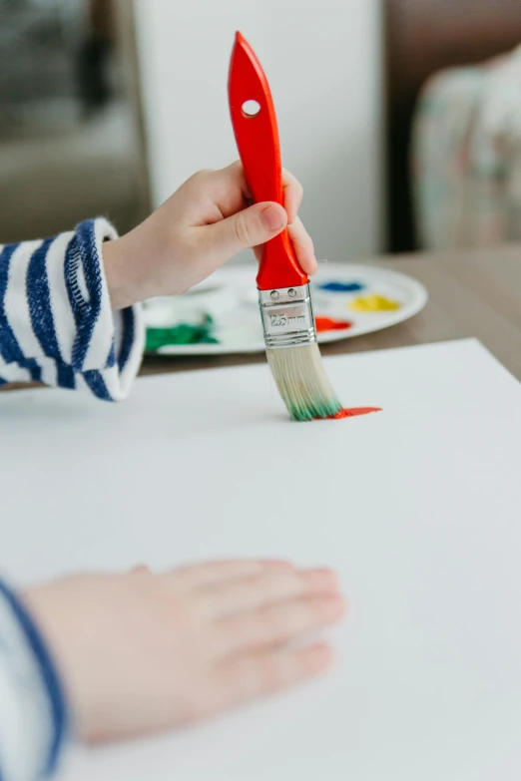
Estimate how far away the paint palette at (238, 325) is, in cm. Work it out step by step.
Edge pixels: (143, 311), (426, 302)
Real size ≈ 26.0 cm
Apparent size = √((426 - 143)² + (311 - 302)²) = 283 px
Focal length ≈ 850 px
Depth = focal length · real size / apparent size = 850 · 26.0 / 283 = 78.1 cm
